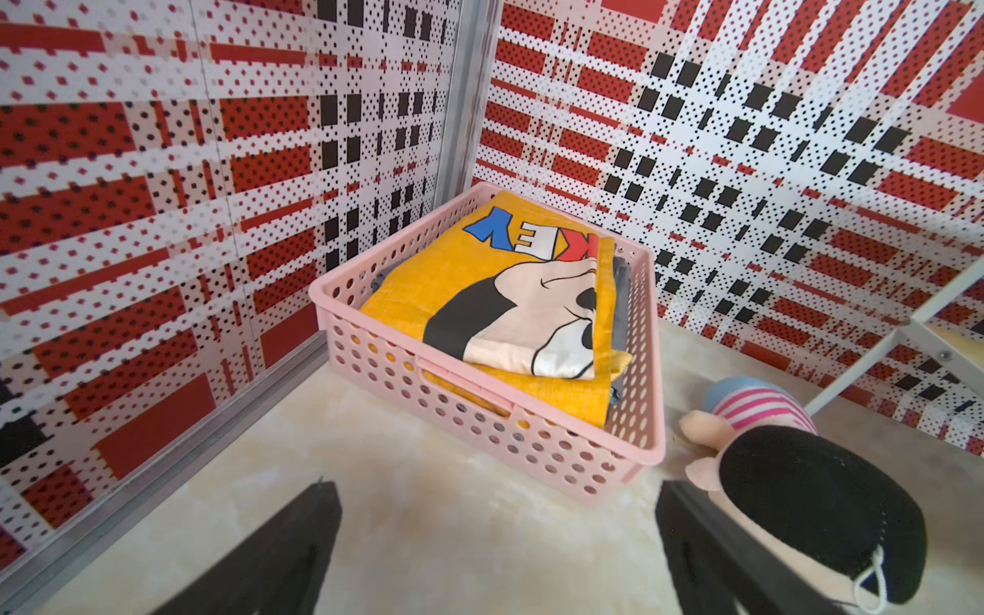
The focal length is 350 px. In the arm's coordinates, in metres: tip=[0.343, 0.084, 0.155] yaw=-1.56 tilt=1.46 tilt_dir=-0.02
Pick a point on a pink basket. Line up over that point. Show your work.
Pink basket: pixel (478, 426)
Going straight down, the gripper lands: below the image
Offset right in the image ~ 0.015 m
Offset up in the image ~ 0.112 m
Image right, in the arm's axes = (cos(yaw), sin(yaw)) = (cos(-1.56), sin(-1.56)) = (0.011, -1.000)
Image up, in the arm's axes = (-sin(yaw), cos(yaw)) = (1.000, 0.011)
Move = offset right * image right + offset up * image up = 0.015 * (0.011, -1.000) + 0.112 * (1.000, 0.011) = (0.112, -0.014) m
New position = tip + move = (0.343, 0.084) + (0.112, -0.014) = (0.455, 0.070) m
Length of the move = sqrt(0.112**2 + (-0.014)**2) = 0.113 m
Lined up before moving (within 0.02 m)? 0.113 >= 0.02, so no
